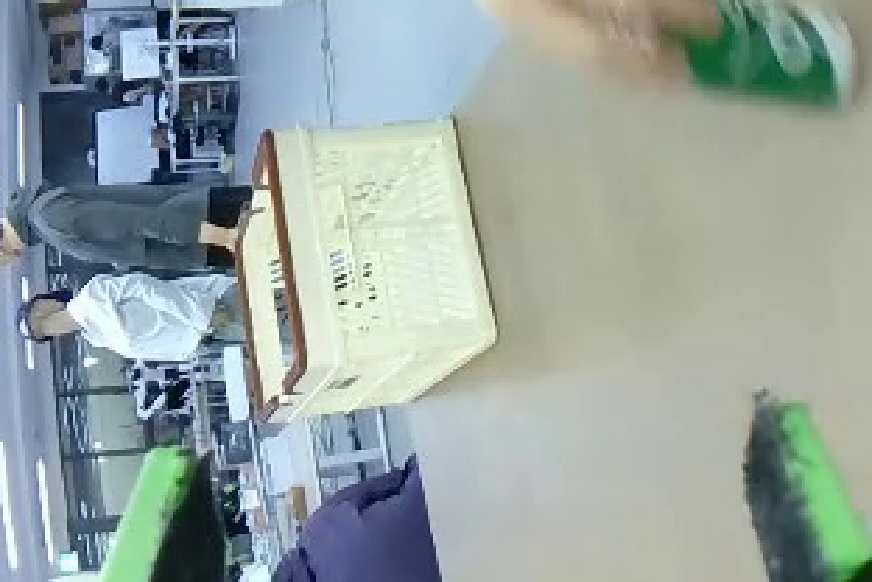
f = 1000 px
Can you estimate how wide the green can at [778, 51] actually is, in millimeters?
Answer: 51 mm
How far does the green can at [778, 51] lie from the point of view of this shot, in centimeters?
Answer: 48.6 cm
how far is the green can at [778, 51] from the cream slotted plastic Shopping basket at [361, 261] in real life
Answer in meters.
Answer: 0.597 m
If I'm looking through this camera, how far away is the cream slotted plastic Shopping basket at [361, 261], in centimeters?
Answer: 99.4 cm
